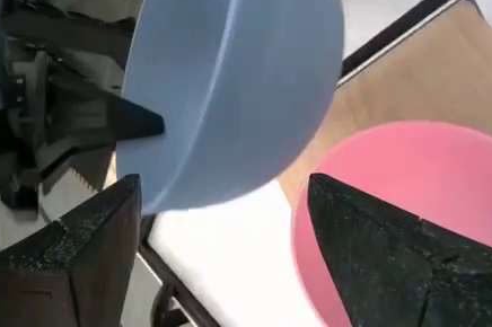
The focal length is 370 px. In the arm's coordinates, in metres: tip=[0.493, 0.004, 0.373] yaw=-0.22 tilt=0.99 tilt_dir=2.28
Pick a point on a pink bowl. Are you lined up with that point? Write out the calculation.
Pink bowl: at (450, 174)
Going straight down, the gripper lands at: (452, 191)
Error right in the image ≈ 0.004 m
Error up in the image ≈ 0.011 m
Image right, in the arm's axes = (cos(yaw), sin(yaw)) = (cos(-0.22), sin(-0.22)) = (0.976, -0.218)
Image up, in the arm's axes = (-sin(yaw), cos(yaw)) = (0.218, 0.976)
Move = error right × image right + error up × image up = 0.004 × (0.976, -0.218) + 0.011 × (0.218, 0.976) = (0.006, 0.010) m
Goal = tip + move = (0.493, 0.004) + (0.006, 0.010) = (0.499, 0.014) m
Length of the move = √(0.006² + 0.010²) = 0.012 m
Lined up (within 0.02 m)? 0.012 < 0.02, so yes
